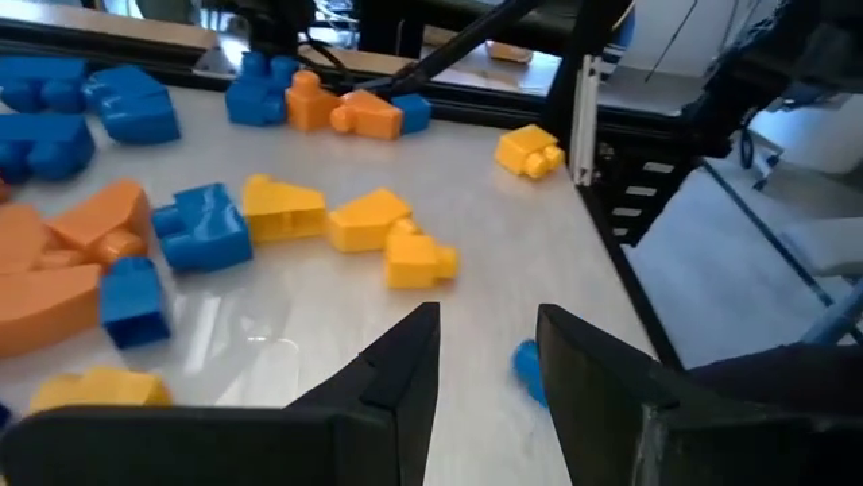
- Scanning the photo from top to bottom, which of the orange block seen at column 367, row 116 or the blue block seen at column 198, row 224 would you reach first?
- the orange block
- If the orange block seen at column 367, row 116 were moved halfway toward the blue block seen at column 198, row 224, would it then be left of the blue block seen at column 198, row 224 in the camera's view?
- no
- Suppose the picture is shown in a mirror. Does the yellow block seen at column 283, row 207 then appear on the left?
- no
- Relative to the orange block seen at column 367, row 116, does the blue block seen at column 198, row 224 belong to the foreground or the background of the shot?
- the foreground
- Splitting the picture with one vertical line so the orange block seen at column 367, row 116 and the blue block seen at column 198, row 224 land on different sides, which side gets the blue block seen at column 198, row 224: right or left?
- left
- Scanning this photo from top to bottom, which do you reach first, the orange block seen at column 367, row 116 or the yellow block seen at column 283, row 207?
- the orange block
